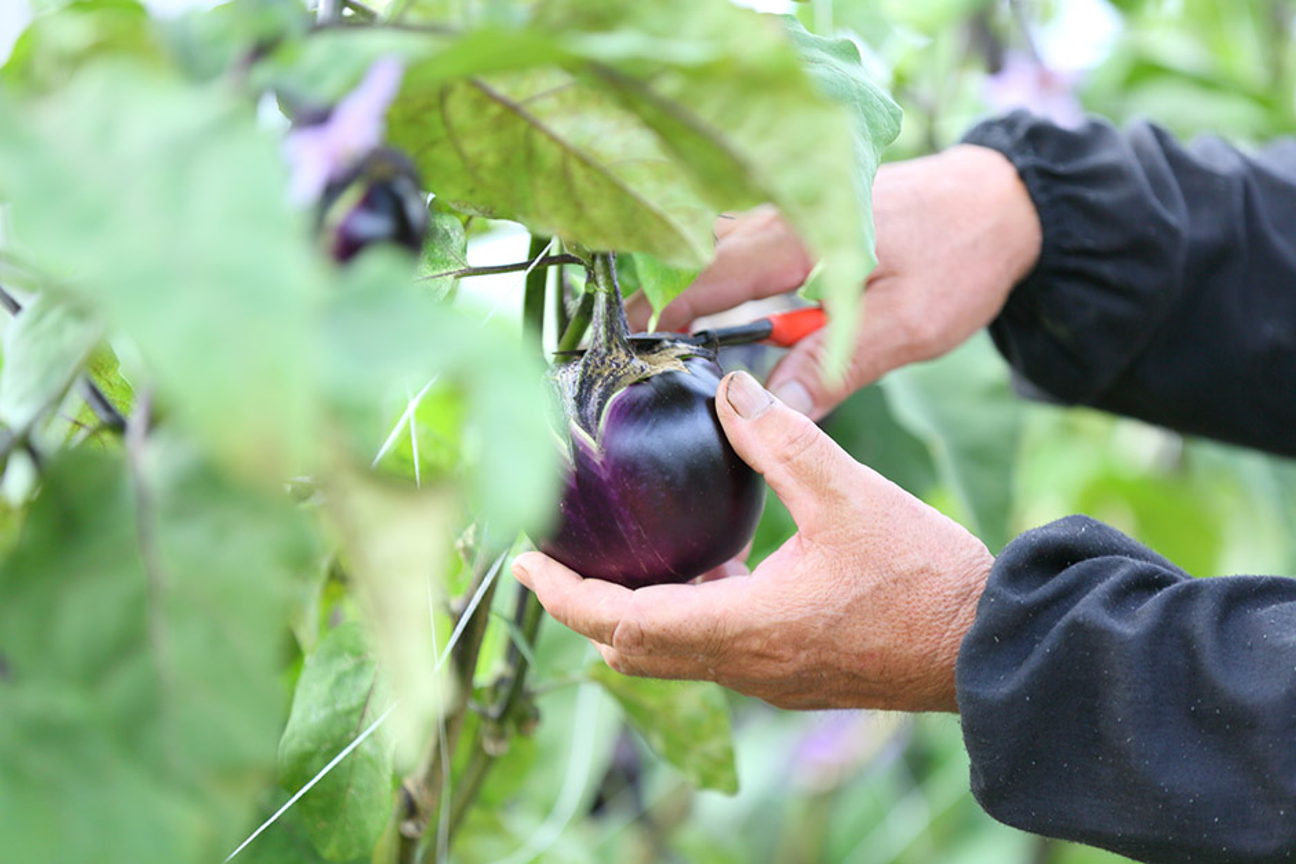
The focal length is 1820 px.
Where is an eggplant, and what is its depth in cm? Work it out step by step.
Pixel: (647, 456)
Endpoints: (608, 255), (669, 580)
Apparent size = sqrt((669 - 608)**2 + (580 - 255)**2) = 331 px
True size ~ 12.5 cm
Distance from the camera = focal length * true size / apparent size = 1820 * 12.5 / 331 = 68.7 cm
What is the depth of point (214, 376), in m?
0.45
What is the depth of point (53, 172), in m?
0.47
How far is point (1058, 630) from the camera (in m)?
0.76
